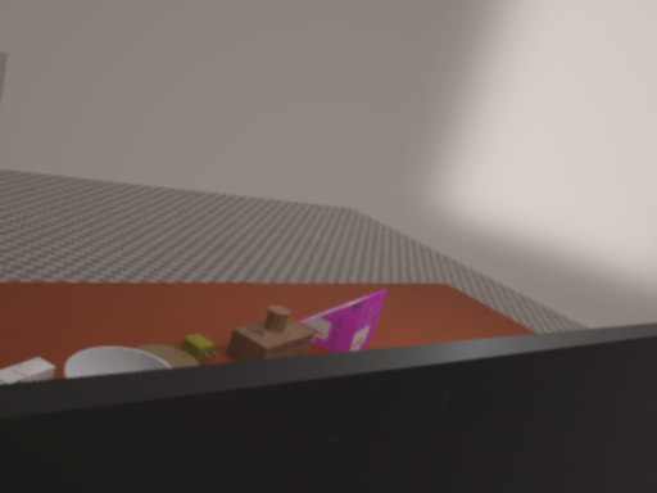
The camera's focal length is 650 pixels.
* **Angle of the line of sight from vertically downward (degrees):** 76
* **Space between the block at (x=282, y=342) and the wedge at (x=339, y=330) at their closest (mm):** 55
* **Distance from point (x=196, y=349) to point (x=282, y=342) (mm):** 128
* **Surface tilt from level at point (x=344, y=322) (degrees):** 90
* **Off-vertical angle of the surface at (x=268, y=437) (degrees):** 0
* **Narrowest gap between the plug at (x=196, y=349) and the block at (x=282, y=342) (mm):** 25
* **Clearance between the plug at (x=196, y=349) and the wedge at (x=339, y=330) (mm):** 201
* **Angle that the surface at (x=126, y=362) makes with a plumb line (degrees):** 18
